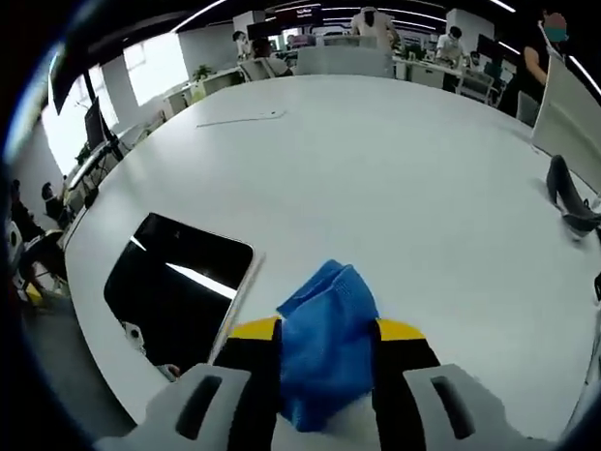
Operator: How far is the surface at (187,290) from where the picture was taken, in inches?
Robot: 6.6in, roughly.
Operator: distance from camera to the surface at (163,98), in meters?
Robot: Somewhere near 3.122m.
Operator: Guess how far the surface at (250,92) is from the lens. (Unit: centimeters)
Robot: 71.9cm.
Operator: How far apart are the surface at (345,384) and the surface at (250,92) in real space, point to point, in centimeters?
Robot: Straight line: 94.6cm.
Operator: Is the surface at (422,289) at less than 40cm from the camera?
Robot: yes
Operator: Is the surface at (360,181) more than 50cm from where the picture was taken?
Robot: no
